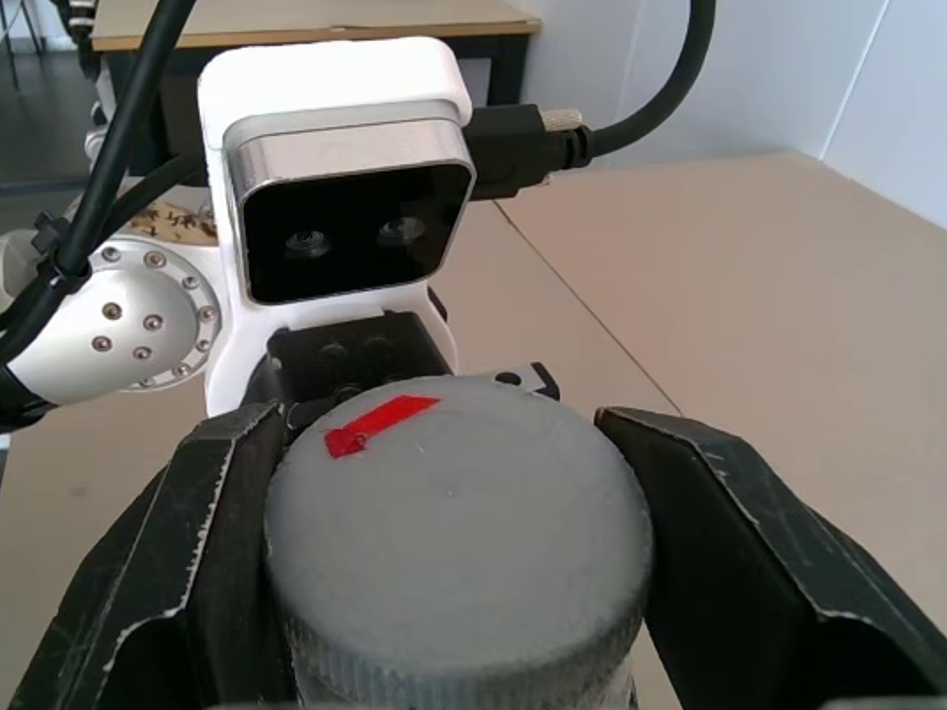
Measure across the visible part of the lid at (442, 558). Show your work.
Physical span ≈ 4.2 cm
Endpoints: (265, 532), (645, 588)
Span in pixels = sqrt((645 - 265)^2 + (588 - 532)^2) = 384 px
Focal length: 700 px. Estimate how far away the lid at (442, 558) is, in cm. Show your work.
Distance = focal length * physical span / span in pixels = 700 * 4.2 / 384 = 7.7 cm
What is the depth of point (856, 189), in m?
0.76
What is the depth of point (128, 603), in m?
0.06
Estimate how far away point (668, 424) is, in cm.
8.5
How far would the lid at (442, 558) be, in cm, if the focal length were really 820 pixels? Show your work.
Distance = focal length * physical span / span in pixels = 820 * 4.2 / 384 = 9.0 cm
